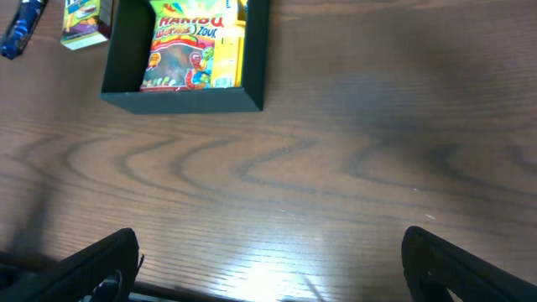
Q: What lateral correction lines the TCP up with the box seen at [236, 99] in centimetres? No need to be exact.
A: Left 4 centimetres
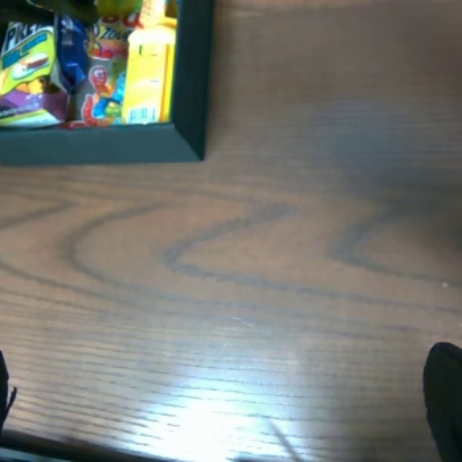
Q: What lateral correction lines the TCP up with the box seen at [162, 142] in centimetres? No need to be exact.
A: Left 4 centimetres
